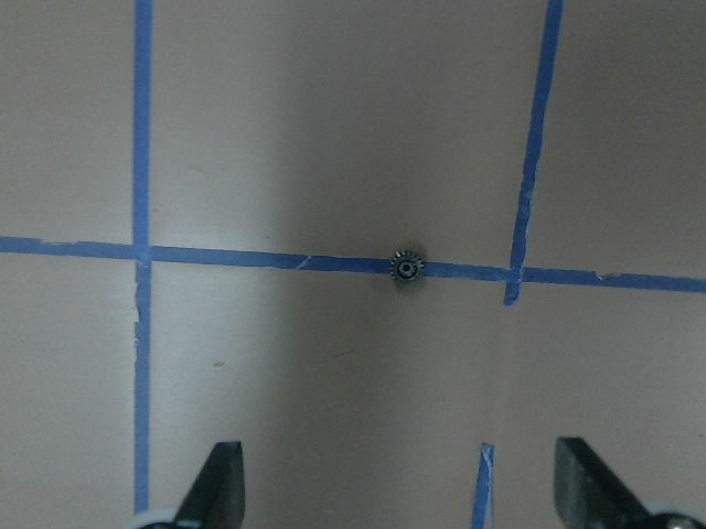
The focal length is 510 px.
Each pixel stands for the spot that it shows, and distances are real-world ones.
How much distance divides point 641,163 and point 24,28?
389mm

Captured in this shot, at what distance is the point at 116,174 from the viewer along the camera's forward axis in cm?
31.9

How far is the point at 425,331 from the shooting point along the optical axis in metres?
0.35

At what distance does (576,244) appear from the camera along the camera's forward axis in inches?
13.30

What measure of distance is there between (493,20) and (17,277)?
0.34 metres

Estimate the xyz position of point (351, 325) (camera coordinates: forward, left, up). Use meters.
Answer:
(0.343, 0.003, -0.040)

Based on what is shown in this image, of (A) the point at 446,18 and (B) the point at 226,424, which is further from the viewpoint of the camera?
(B) the point at 226,424

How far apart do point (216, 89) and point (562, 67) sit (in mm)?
213

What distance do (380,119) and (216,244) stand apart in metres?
0.13

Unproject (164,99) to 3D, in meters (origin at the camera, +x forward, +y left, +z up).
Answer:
(0.312, 0.117, 0.102)

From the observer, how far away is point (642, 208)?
0.34m

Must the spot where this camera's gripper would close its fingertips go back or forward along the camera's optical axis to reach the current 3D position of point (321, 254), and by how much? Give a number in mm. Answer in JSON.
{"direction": "forward", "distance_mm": 173}

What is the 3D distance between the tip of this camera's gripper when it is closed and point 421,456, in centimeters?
22.0

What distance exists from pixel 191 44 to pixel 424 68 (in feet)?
0.46

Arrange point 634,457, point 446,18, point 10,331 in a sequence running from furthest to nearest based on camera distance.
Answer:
point 634,457 → point 10,331 → point 446,18

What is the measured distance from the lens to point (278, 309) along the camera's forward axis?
339 millimetres

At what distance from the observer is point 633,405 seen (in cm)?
36.2

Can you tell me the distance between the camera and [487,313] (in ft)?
1.13

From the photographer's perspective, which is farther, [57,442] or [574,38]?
[57,442]

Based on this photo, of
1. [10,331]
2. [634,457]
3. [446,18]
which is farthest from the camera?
[634,457]

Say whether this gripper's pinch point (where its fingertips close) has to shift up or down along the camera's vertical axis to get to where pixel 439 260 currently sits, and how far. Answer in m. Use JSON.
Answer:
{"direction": "up", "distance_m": 0.061}

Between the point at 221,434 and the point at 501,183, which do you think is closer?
the point at 501,183

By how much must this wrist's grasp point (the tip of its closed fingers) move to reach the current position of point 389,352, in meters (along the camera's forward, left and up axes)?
(0.188, -0.011, -0.001)

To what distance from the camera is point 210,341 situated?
0.34 metres

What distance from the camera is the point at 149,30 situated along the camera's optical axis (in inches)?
11.98

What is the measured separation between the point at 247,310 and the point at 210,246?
0.05 metres

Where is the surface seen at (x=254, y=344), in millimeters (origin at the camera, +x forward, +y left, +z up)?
(344, 68, -52)
